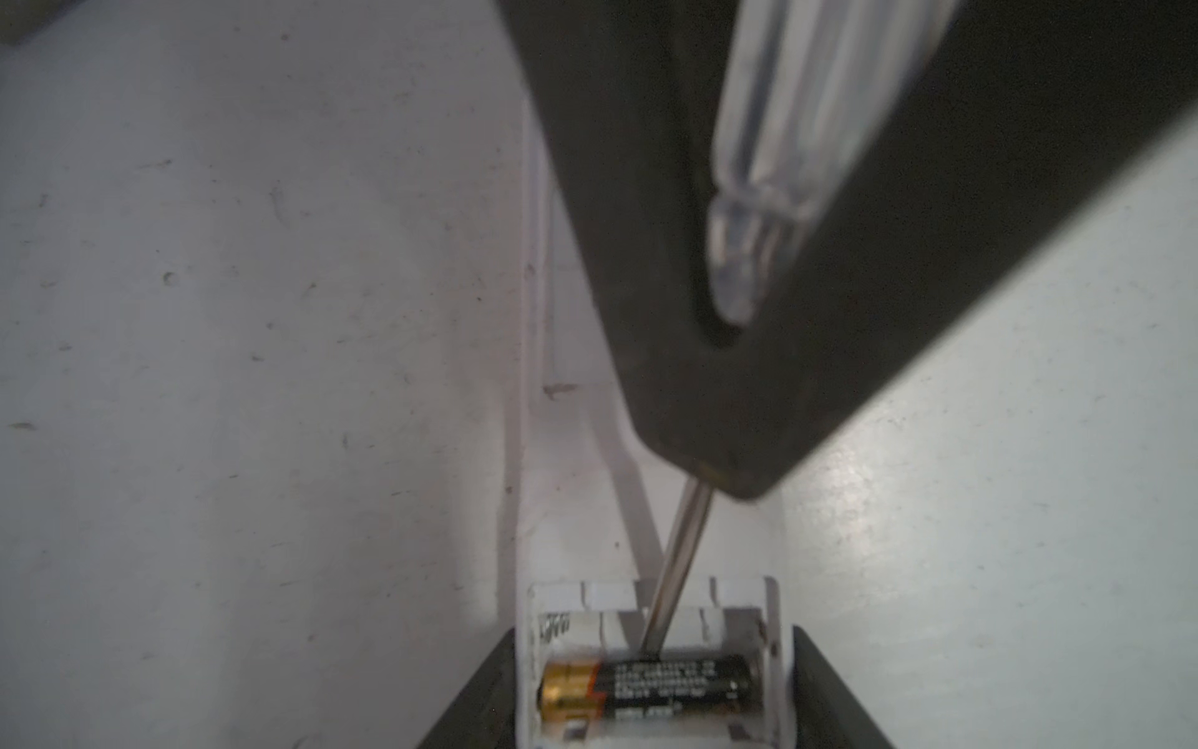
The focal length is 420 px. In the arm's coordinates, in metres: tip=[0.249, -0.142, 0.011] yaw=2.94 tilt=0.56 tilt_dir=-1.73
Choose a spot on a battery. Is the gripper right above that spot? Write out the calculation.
Battery: pixel (621, 690)
Going straight down, the gripper lands at: (643, 654)
Offset right in the image ≈ -0.004 m
Offset up in the image ≈ 0.002 m
Image right, in the arm's axes = (cos(yaw), sin(yaw)) = (cos(2.94), sin(2.94)) = (-0.980, 0.200)
Image up, in the arm's axes = (-sin(yaw), cos(yaw)) = (-0.200, -0.980)
Move = offset right × image right + offset up × image up = -0.004 × (-0.980, 0.200) + 0.002 × (-0.200, -0.980) = (0.004, -0.003) m
New position = tip + move = (0.249, -0.142) + (0.004, -0.003) = (0.253, -0.145) m
Length of the move = √(0.004² + (-0.003)²) = 0.005 m
Lined up (within 0.02 m)? 0.005 < 0.02, so yes
